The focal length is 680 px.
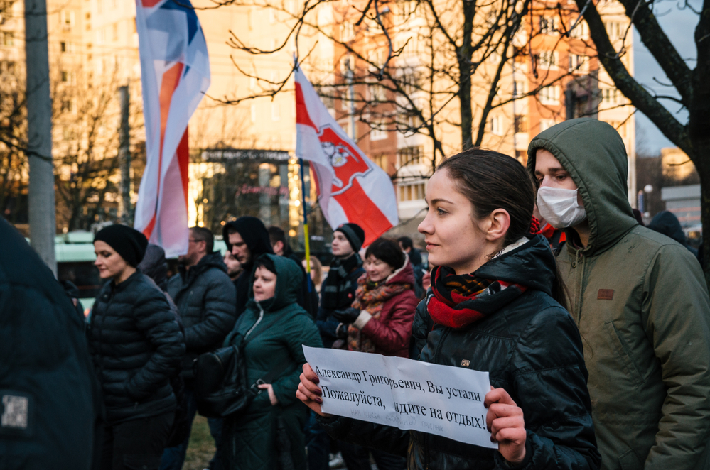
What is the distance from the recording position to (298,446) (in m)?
4.50

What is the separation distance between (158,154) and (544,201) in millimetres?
4468

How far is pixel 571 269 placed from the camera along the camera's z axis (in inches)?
114

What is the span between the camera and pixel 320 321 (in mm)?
6531

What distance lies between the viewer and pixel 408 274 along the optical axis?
5.38 m

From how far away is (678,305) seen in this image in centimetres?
247

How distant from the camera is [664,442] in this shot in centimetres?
243

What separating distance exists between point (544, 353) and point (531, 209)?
1.59ft

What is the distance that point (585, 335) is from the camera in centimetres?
266

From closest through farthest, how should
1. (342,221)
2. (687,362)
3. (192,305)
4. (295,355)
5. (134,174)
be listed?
(687,362)
(295,355)
(192,305)
(342,221)
(134,174)

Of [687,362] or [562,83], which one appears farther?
[562,83]

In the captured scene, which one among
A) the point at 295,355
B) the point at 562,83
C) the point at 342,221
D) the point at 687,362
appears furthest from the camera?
the point at 562,83

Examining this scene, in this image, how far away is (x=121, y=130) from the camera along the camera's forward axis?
25.1m

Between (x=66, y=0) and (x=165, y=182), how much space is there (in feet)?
200

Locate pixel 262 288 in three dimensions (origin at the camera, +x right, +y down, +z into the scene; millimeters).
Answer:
(-633, 367, 4684)

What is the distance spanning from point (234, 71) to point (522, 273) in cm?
4699

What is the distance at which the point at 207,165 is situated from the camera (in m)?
28.2

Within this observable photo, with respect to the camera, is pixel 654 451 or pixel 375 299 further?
pixel 375 299

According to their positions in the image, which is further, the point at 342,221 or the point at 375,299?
the point at 342,221

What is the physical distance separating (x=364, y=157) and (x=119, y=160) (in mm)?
19541

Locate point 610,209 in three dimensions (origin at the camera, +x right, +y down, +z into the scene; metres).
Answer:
(1.01, -0.10, 2.69)

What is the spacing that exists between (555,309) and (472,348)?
249mm

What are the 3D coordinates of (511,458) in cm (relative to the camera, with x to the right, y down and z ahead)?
(36, 52, 160)
